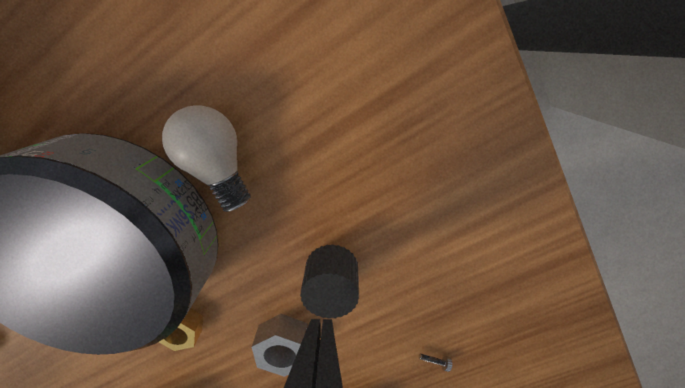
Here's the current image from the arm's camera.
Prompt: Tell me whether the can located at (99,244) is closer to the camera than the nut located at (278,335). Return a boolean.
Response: true

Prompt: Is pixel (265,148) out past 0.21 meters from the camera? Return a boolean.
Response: false

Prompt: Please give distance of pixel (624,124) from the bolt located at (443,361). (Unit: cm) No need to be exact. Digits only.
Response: 78

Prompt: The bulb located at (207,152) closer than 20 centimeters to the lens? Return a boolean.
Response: true

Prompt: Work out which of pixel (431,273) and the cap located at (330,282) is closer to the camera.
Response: cap located at (330,282)

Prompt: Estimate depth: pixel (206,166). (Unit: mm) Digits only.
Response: 106

